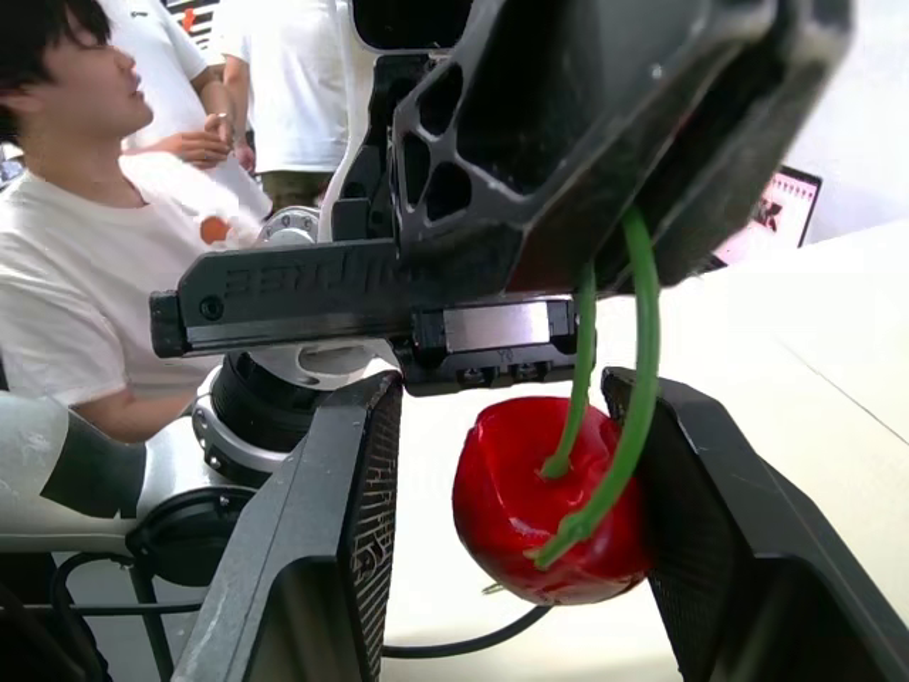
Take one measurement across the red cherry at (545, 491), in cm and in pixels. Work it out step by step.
Real size ≈ 3.0 cm
Endpoints: (533, 398), (561, 605)
Size in pixels = √((561 − 533)² + (605 − 398)²) = 209 px
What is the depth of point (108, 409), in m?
0.744
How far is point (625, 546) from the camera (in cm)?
7.2
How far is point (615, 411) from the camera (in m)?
0.084
